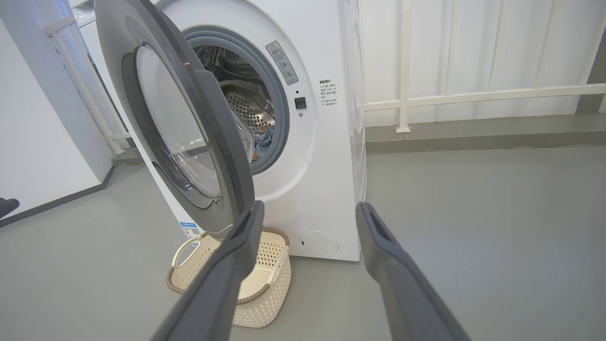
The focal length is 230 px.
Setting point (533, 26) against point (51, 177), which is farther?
point (51, 177)

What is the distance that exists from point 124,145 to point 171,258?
1349mm

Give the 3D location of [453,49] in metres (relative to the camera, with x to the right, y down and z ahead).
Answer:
(0.676, -0.528, 1.022)

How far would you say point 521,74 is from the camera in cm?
100.8

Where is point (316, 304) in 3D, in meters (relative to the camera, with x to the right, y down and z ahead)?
(0.034, 0.325, 0.552)

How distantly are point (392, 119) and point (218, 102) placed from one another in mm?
1154

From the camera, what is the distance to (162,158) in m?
0.538

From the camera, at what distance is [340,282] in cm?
59.4

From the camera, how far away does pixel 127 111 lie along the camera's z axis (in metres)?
0.495

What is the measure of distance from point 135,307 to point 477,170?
127.8cm

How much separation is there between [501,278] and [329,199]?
0.438m

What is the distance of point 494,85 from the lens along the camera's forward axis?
41.34 inches

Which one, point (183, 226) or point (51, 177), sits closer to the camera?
point (183, 226)

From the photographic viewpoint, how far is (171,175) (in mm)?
540

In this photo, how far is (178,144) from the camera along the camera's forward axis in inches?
20.41

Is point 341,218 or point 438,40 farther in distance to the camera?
point 438,40

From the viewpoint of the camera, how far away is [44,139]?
1.301 metres

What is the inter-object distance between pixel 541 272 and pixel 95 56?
111.8 cm

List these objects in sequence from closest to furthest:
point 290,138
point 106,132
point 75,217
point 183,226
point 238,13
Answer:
point 238,13 → point 290,138 → point 183,226 → point 75,217 → point 106,132

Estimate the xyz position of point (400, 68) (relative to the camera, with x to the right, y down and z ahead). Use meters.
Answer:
(0.451, -0.458, 1.064)

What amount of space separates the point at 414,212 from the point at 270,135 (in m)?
0.547

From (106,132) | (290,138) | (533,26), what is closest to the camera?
(290,138)

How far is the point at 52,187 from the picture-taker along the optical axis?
1396mm
